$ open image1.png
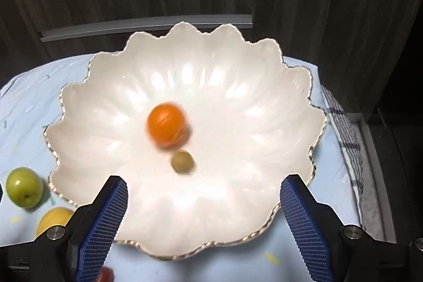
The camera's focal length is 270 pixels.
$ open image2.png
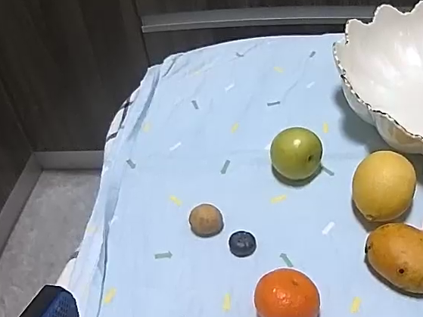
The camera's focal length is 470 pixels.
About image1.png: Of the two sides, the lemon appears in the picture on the left.
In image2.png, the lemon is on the right.
